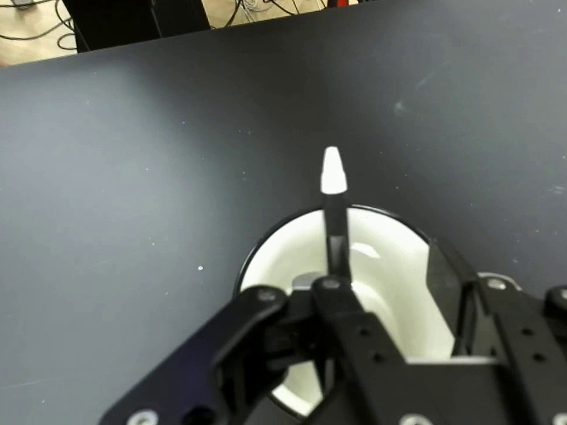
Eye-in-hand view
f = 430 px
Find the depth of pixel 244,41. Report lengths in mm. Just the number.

369

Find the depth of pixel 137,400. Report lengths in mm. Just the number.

85

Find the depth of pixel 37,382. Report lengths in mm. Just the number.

250

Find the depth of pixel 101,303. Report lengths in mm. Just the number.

269

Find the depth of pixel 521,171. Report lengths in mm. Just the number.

306

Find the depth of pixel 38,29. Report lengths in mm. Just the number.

1290

